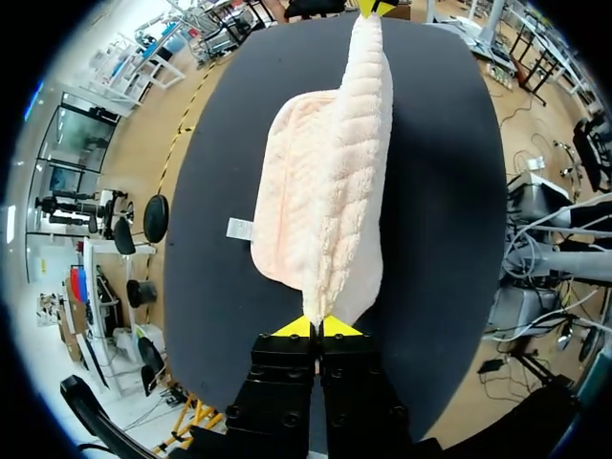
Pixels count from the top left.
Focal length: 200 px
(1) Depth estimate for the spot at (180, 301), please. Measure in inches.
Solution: 14.1 inches
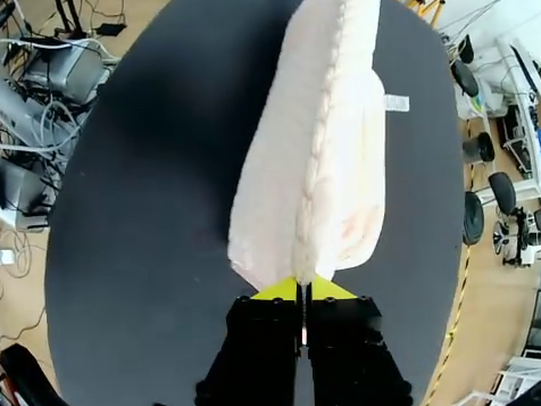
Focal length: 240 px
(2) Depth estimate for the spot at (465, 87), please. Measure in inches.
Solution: 38.3 inches
